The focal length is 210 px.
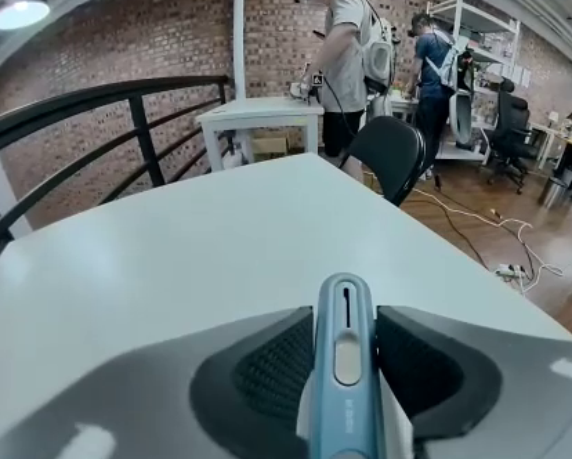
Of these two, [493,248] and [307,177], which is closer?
[307,177]

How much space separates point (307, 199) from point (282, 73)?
248.6cm

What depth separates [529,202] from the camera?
1201mm

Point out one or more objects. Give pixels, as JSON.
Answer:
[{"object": "knife", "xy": [346, 412]}]

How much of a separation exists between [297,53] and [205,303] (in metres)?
2.641

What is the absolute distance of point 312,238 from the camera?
0.199 meters

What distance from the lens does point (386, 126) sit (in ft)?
1.821

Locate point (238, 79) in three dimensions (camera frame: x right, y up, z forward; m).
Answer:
(-0.597, 1.572, 1.985)

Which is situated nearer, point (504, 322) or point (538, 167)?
point (504, 322)

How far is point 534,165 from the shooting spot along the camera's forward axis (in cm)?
181.5

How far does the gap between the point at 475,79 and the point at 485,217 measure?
66.96 inches

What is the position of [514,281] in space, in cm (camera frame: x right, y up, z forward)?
(128.3, -35.6, 74.1)

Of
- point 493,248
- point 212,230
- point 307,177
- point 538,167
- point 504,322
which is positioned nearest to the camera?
point 504,322

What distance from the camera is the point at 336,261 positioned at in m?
0.172

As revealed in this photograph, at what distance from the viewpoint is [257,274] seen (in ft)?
0.581

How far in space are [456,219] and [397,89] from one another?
1748mm

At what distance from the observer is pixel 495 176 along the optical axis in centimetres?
163.9

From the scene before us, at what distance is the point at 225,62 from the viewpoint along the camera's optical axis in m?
2.011
